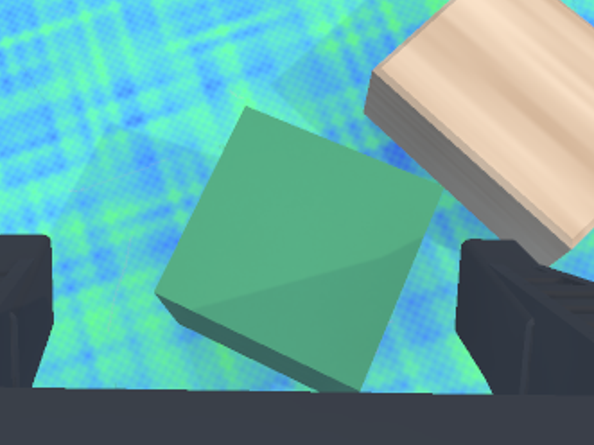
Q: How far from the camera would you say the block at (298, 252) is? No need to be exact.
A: Around 6 inches.
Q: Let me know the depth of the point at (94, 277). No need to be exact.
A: Around 8 inches.
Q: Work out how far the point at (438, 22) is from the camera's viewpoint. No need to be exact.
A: Around 7 inches.
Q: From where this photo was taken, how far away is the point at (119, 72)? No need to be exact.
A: Around 8 inches.
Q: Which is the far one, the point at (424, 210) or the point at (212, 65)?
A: The point at (212, 65).
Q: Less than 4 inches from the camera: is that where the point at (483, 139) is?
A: No.
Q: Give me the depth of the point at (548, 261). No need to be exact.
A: Around 7 inches.
